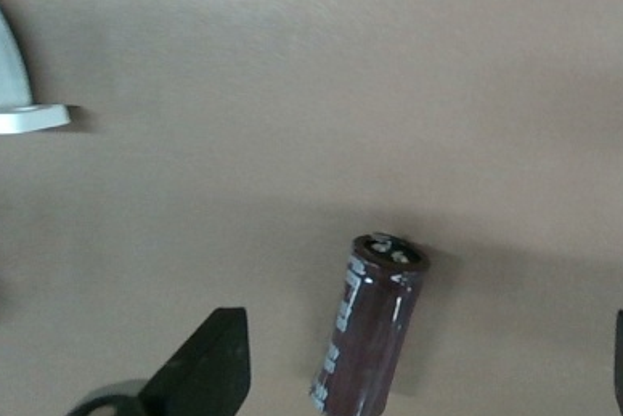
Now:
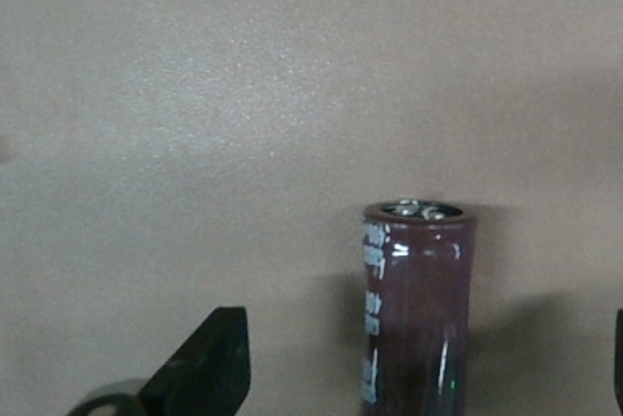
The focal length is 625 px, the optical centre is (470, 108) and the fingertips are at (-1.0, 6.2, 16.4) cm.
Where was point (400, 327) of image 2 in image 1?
[358, 332]
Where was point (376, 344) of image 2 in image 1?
[340, 337]
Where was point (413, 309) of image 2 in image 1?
[370, 322]
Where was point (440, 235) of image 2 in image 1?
[400, 278]
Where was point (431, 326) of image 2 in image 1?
[380, 334]
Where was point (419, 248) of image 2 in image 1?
[384, 284]
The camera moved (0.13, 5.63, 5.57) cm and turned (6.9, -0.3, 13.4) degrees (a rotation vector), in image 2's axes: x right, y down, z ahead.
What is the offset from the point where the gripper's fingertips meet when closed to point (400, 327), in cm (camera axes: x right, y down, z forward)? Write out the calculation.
Match in image 1: (358, 332)
Lens distortion: small
With the camera's turn undone = (358, 332) rotated by (-6.9, 0.3, -13.4) degrees = (422, 441)
Parallax in y = 441 - 327 = 114 px
Pixels from centre = 441 - 108 = 333 px
Depth = (focal length * move down - pixels from centre * move ahead) / parallax = (625 * 5.63 - 333 * 5.57) / 114 = (3518.75 - 1854.81) / 114 = 1663.94 / 114 = 14.6 cm
Right of the camera = (x - centre x) * depth / focal length = (400 - 470) * 14.6 / 625 = -1.6 cm
Down from the camera = (y - centre y) * depth / focal length = (327 - 108) * 14.6 / 625 = 5.1 cm
Offset = (right, down, depth) - fingertips = (-1.6, 5.1, 14.6) - (-1.0, 6.2, 16.4) = (-0.6, -1.1, -1.8) cm
Between the fingers? maybe
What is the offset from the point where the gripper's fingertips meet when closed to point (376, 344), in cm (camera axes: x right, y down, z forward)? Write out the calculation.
Match in image 1: (340, 337)
Lens distortion: small
With the camera's turn undone = (340, 337) rotated by (-6.9, 0.3, -13.4) degrees = (405, 451)
Parallax in y = 451 - 344 = 107 px
Pixels from centre = 451 - 108 = 343 px
Depth = (focal length * move down - pixels from centre * move ahead) / parallax = (625 * 5.63 - 343 * 5.57) / 107 = (3518.75 - 1910.51) / 107 = 1608.24 / 107 = 15.0 cm
Right of the camera = (x - centre x) * depth / focal length = (376 - 470) * 15.0 / 625 = -2.3 cm
Down from the camera = (y - centre y) * depth / focal length = (344 - 108) * 15.0 / 625 = 5.7 cm
Offset = (right, down, depth) - fingertips = (-2.3, 5.7, 15.0) - (-1.0, 6.2, 16.4) = (-1.3, -0.5, -1.4) cm
Between the fingers? yes
